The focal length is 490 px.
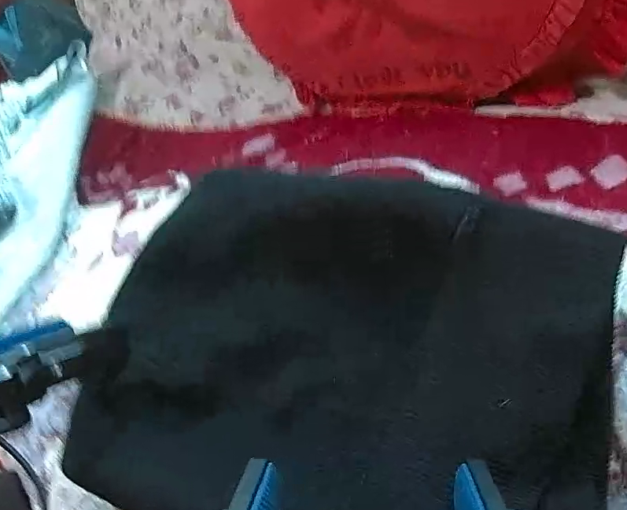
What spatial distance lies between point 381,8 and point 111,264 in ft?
1.016

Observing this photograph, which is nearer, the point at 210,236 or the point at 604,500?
the point at 604,500

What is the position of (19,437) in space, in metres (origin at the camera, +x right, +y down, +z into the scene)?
(-0.231, 0.127, 0.305)

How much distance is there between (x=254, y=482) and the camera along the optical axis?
10.1 centimetres

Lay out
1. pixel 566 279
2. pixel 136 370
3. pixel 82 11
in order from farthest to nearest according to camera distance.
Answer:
1. pixel 82 11
2. pixel 136 370
3. pixel 566 279

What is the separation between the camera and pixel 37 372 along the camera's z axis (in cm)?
14.3

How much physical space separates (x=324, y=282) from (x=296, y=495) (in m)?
0.072

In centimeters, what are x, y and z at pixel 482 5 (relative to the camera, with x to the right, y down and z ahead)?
(12.6, -20.5, 33.4)

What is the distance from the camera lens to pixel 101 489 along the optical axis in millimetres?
163

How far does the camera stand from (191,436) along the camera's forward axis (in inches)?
6.34

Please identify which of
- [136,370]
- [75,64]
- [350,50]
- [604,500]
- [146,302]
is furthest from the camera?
[75,64]

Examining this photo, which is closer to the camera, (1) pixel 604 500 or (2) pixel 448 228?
(1) pixel 604 500

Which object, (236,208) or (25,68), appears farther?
(25,68)

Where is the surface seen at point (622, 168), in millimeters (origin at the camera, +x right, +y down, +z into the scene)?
(164, -55, 223)

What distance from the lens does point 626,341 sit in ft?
0.504

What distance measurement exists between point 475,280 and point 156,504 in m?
0.131

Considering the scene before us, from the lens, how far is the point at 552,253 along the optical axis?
0.132 m

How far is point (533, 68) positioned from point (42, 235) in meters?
0.523

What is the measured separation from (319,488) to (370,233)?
84 mm

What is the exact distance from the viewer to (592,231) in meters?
0.130

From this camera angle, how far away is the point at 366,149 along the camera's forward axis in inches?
13.14

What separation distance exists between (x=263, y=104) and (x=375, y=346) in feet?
1.737

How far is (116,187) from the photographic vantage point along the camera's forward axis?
547mm
